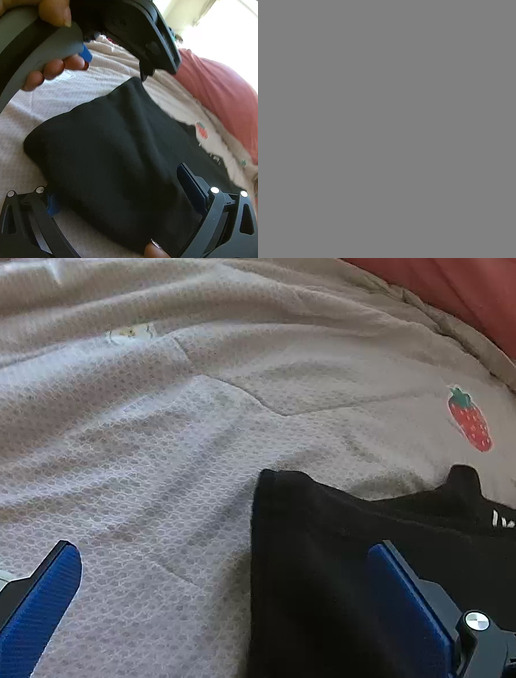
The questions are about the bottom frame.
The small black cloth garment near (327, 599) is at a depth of 14 cm.
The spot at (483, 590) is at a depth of 19 cm.
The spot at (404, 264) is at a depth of 33 cm.
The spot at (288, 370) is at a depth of 24 cm.
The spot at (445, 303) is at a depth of 35 cm.
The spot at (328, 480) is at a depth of 20 cm.
